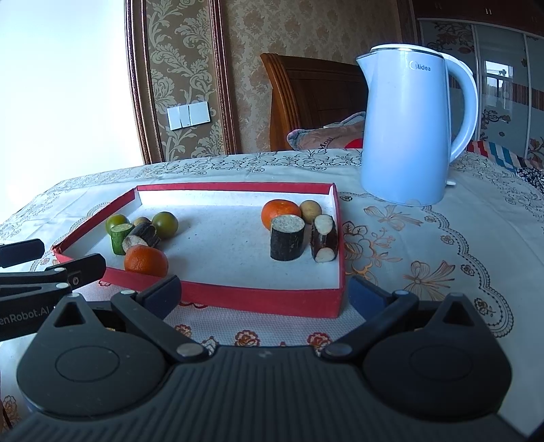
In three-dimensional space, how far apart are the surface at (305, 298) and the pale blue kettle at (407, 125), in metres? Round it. 0.27
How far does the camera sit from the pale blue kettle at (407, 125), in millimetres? 286
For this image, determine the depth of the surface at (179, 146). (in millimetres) 932
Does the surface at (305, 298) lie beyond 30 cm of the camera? No
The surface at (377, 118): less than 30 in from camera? Yes
